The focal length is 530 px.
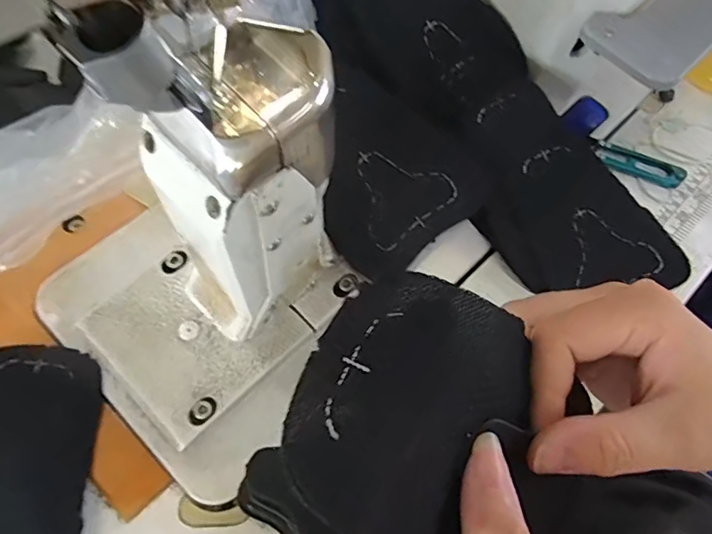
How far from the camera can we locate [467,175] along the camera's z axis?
14.20 inches

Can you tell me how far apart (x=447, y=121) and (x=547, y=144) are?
0.245ft

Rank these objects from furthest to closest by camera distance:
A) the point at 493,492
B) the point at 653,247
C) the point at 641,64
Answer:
1. the point at 653,247
2. the point at 641,64
3. the point at 493,492

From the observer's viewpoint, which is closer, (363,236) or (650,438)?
(650,438)

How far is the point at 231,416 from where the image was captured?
12.30 inches

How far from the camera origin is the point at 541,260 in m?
0.353

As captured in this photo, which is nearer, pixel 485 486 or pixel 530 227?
pixel 485 486

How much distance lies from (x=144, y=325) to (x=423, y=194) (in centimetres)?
19.5

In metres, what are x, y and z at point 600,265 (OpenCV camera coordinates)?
(0.168, -0.001, 0.351)

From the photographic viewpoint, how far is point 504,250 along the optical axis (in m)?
0.358

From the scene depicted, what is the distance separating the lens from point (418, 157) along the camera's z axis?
0.360 metres

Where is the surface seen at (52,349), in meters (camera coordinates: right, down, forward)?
(-0.180, 0.049, 0.327)

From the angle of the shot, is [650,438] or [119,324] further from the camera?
[119,324]

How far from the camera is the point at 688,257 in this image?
36.1 centimetres

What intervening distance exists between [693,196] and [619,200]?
0.233 ft

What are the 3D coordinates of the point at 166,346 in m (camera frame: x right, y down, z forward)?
(-0.112, 0.047, 0.323)

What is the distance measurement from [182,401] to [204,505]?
0.194ft

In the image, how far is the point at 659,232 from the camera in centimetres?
36.5

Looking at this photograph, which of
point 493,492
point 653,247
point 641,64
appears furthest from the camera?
point 653,247

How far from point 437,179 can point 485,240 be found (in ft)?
0.184

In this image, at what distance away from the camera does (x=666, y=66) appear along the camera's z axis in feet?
1.044

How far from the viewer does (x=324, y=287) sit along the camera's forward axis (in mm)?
341

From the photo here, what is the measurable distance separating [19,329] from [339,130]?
9.15 inches
